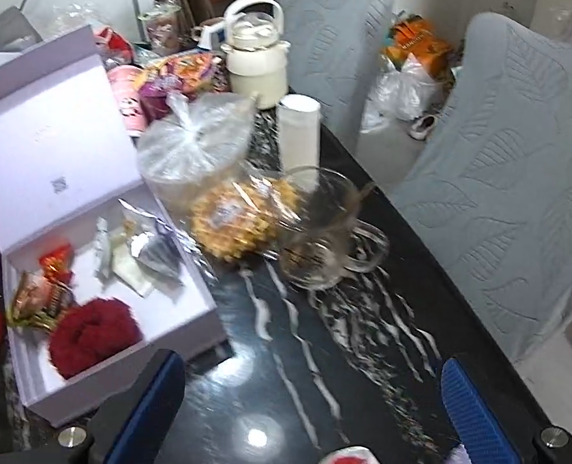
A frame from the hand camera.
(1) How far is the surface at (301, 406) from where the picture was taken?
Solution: Its depth is about 349 mm.
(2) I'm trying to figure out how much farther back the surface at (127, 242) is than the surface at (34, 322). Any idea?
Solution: Close to 81 mm.
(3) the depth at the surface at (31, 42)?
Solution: Looks like 512 mm.
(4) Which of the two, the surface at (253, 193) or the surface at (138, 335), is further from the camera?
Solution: The surface at (253, 193) is further.
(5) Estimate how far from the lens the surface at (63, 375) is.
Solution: Depth: 340 mm.
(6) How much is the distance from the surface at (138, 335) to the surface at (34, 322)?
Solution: About 135 mm, straight-line.
